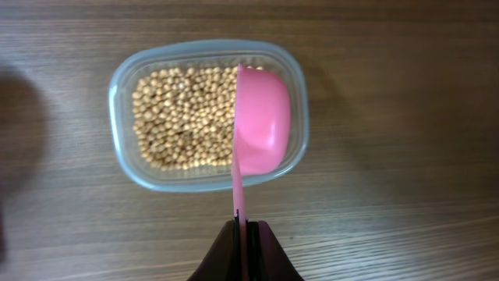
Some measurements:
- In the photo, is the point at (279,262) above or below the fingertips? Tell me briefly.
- In the photo, the point at (279,262) is below the fingertips.
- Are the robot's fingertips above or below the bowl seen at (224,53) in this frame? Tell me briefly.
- The robot's fingertips appear below the bowl seen at (224,53) in the frame.
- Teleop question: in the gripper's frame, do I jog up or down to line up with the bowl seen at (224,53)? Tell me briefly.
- It's up.
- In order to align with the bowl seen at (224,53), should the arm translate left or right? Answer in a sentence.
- To center on the bowl seen at (224,53), the arm must translate left.
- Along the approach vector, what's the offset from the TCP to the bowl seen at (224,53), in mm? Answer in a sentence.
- Counting only the direction the gripper points, the bowl seen at (224,53) is ahead of the jaw tips by 148 millimetres.
